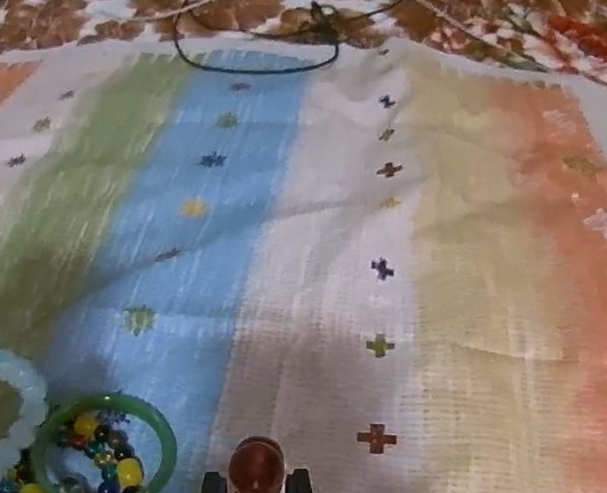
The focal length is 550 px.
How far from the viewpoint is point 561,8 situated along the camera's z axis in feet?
2.178

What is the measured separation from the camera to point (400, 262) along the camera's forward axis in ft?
1.127

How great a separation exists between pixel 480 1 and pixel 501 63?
0.142 m

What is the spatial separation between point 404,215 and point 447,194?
0.161 ft

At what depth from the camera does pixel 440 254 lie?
35.1 centimetres

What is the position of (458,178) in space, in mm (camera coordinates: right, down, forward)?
(121, -57, 418)

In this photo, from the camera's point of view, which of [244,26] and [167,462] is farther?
[244,26]

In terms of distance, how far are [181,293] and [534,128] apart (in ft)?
1.228

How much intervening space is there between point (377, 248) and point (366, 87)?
0.233m

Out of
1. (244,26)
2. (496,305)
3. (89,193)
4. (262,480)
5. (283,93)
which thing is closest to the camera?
(262,480)

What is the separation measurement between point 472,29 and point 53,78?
1.671ft

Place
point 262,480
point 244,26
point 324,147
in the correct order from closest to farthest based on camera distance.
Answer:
1. point 262,480
2. point 324,147
3. point 244,26

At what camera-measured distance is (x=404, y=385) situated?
278 mm

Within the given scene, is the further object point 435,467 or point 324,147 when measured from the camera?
point 324,147

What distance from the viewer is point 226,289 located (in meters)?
0.326

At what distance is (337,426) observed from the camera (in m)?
0.261

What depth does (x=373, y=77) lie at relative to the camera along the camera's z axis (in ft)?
1.765

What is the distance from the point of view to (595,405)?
0.885ft

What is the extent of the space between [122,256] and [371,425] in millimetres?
201

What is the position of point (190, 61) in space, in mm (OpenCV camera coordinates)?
(-121, -212, 580)

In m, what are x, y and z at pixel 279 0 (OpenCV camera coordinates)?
(-0.027, -0.341, 0.693)

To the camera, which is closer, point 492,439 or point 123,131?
point 492,439

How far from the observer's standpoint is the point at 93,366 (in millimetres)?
288
